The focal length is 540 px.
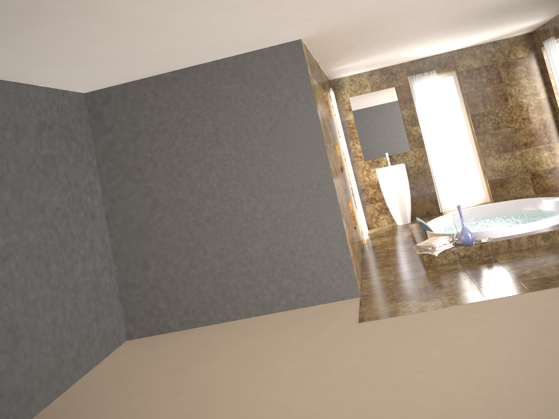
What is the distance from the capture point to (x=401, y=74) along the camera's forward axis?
28.3ft

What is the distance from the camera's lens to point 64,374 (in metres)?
4.70

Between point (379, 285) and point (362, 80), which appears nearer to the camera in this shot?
point (379, 285)

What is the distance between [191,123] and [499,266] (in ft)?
10.6

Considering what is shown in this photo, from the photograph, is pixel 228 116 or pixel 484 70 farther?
pixel 484 70

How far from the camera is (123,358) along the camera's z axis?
5.18m

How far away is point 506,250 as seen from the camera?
5.63 metres

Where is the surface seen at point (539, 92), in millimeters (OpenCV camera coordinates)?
(4130, -1810, 8317)

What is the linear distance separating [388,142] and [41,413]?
20.3 ft

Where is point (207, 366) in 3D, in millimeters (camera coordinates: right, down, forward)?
(-539, 1145, 4465)

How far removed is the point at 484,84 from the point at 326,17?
494cm

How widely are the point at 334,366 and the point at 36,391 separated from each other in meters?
2.19

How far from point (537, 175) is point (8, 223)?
7.45m

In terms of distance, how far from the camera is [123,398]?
167 inches

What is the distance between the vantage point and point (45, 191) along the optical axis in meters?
4.70

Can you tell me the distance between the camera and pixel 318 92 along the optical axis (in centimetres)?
576

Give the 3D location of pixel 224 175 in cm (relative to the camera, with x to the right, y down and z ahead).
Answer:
(-54, -33, 538)

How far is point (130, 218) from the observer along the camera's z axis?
220 inches

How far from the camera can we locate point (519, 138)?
27.8ft

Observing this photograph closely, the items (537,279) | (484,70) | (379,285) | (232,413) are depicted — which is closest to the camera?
(232,413)

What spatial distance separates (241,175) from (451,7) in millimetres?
2697

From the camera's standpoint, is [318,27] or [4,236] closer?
[4,236]

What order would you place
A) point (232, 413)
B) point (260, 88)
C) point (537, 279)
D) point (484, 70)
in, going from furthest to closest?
1. point (484, 70)
2. point (260, 88)
3. point (537, 279)
4. point (232, 413)
